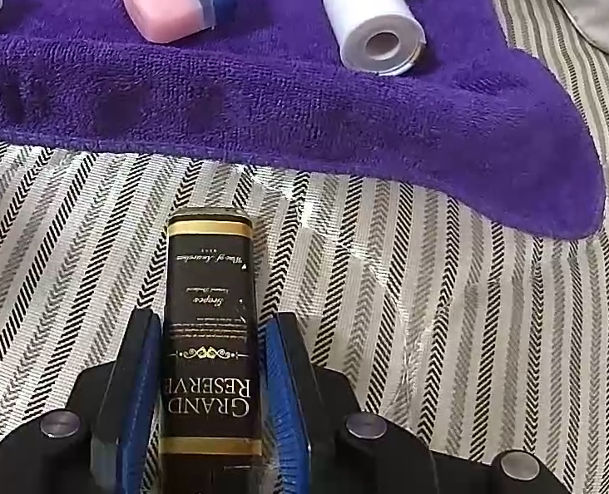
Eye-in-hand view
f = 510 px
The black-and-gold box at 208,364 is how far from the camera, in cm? 11.3 cm
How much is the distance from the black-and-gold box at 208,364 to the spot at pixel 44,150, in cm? 8.8 cm
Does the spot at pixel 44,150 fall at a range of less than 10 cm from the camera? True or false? false
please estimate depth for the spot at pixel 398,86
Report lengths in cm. 12.4 cm
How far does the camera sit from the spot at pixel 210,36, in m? 0.171 m
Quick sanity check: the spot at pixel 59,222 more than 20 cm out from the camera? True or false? false
